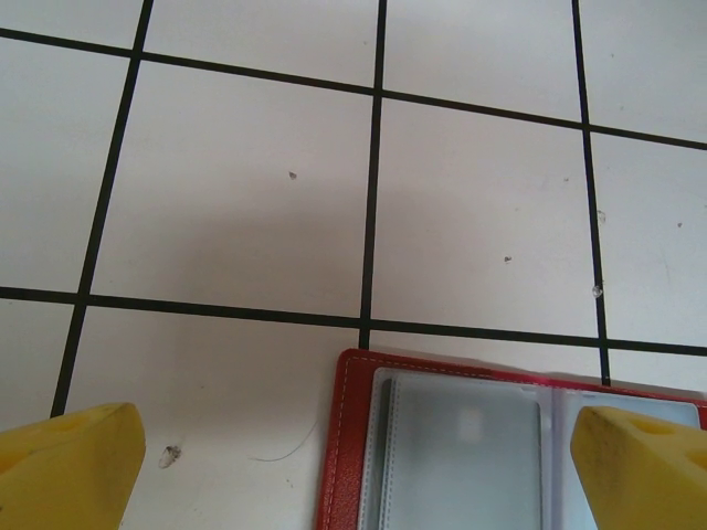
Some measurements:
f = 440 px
What side-to-side motion aligns the claw with the wallet at pixel 445,446? [cm]
3 right
what's the forward distance to the wallet at pixel 445,446 from the fingertips along the tool axis
[cm]
4
